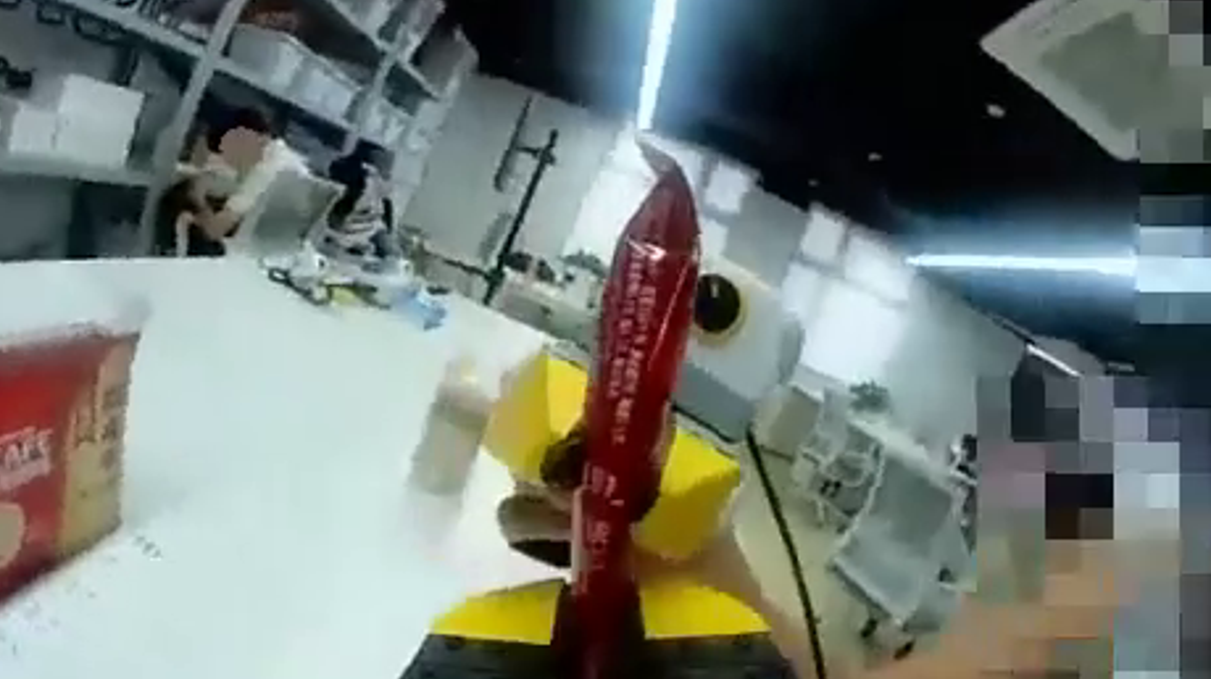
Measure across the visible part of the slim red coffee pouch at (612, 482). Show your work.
Actual span ≈ 1.2 cm
Opposite edges: (583, 477), (653, 489)
Span in the image = sqrt((653 - 583)^2 + (489 - 477)^2) = 71 px
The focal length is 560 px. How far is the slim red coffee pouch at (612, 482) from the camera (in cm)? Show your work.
Distance from the camera = focal length * actual span / span in the image = 560 * 1.2 / 71 = 9.5 cm
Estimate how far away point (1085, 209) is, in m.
2.33
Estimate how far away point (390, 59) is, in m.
2.99
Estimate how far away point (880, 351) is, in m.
5.09
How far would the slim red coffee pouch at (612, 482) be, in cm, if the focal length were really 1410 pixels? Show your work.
Distance from the camera = focal length * actual span / span in the image = 1410 * 1.2 / 71 = 23.8 cm
